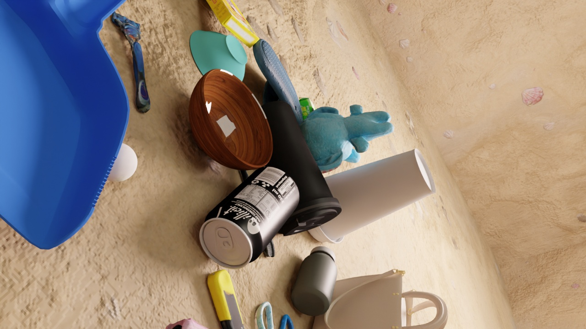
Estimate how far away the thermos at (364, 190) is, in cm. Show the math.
Edges: (309, 232), (429, 169)
Actual size across the line of sight ≈ 24.3 cm
Size in the image = √((429 − 309)² + (232 − 169)²) = 136 px
Focal length ≈ 420 px
Distance = focal length × actual size ÷ size in the image = 420 × 24.3 ÷ 136 = 75.0 cm
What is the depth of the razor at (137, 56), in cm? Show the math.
Edges: (118, 13), (146, 112)
Actual size across the line of sight ≈ 13.0 cm
Size in the image = √((146 − 118)² + (112 − 13)²) = 103 px
Distance = focal length × actual size ÷ size in the image = 420 × 13.0 ÷ 103 = 53.0 cm
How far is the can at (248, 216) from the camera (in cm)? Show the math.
Edges: (210, 258), (291, 177)
Actual size across the line of sight ≈ 15.1 cm
Size in the image = √((291 − 210)² + (258 − 177)²) = 115 px
Distance = focal length × actual size ÷ size in the image = 420 × 15.1 ÷ 115 = 55.1 cm
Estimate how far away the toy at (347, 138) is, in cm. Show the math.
Edges: (306, 143), (390, 117)
Actual size across the line of sight ≈ 16.3 cm
Size in the image = √((390 − 306)² + (143 − 117)²) = 88 px
Distance = focal length × actual size ÷ size in the image = 420 × 16.3 ÷ 88 = 77.8 cm
